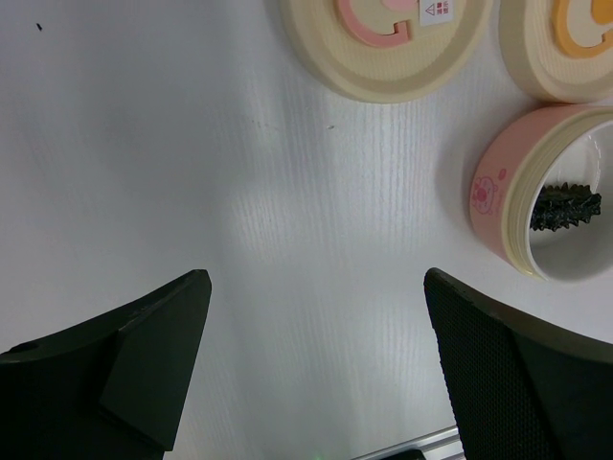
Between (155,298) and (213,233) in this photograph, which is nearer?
(155,298)

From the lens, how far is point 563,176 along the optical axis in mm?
269

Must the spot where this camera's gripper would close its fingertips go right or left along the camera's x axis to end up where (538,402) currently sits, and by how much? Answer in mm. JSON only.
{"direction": "right", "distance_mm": 43}

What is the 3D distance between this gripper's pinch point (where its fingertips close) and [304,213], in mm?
95

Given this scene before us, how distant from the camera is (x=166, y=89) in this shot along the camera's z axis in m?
0.19

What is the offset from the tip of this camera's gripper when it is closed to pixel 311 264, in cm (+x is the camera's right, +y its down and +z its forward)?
(-0.1, 0.4, 10.6)

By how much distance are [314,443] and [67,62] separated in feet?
1.07

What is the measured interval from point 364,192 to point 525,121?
0.11 m

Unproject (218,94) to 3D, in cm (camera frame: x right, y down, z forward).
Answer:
(-5.0, -7.3, 20.1)

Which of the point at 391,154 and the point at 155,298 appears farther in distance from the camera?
the point at 391,154

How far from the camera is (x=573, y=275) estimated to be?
0.827ft

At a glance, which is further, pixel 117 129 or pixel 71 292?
pixel 71 292

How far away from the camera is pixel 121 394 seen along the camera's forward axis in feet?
0.28

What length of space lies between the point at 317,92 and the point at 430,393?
0.28 meters

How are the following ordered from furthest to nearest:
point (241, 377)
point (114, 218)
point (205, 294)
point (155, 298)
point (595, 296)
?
point (595, 296), point (241, 377), point (114, 218), point (205, 294), point (155, 298)

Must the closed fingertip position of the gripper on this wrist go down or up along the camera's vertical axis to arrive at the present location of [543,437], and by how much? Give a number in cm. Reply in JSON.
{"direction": "down", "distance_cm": 2.1}

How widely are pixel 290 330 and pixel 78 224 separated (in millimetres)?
152

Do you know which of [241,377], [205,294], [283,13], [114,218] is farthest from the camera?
[241,377]

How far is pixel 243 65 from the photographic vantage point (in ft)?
0.65

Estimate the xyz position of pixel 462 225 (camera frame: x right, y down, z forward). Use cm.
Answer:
(11.1, -0.4, 27.5)

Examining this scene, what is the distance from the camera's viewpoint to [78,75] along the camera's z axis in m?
0.18

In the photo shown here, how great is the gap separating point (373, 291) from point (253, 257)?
0.310 feet

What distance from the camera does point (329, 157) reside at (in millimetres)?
230

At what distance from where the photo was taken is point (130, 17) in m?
0.18

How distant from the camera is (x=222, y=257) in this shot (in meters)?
0.24

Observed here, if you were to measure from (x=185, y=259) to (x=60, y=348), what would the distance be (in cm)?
16.1

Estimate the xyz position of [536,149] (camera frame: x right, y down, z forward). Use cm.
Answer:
(13.1, -4.7, 21.6)
